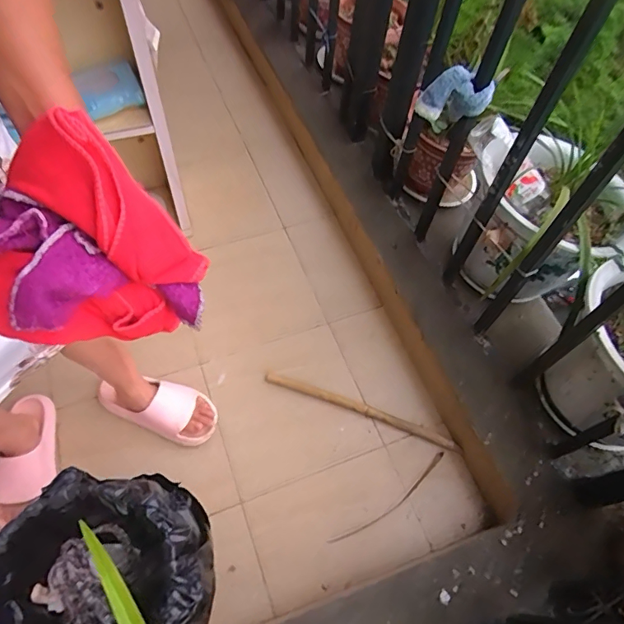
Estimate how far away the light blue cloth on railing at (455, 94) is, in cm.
73.0
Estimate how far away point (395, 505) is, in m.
0.869
